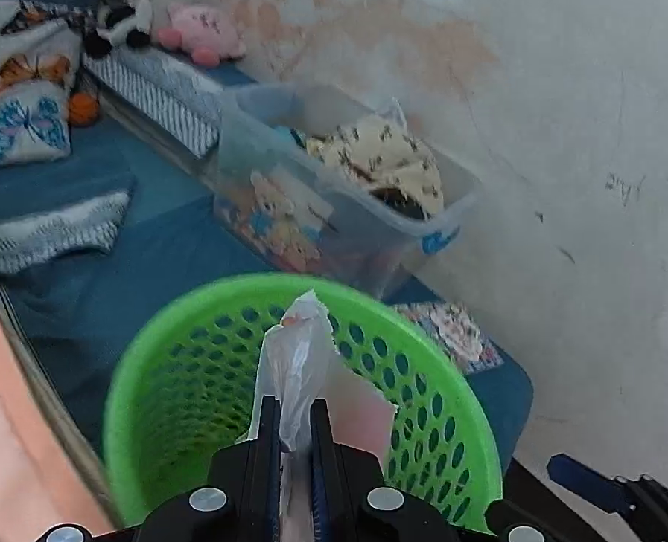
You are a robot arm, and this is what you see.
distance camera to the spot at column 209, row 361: 13.8 inches
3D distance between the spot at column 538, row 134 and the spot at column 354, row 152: 13.3 inches
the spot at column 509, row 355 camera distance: 36.1 inches
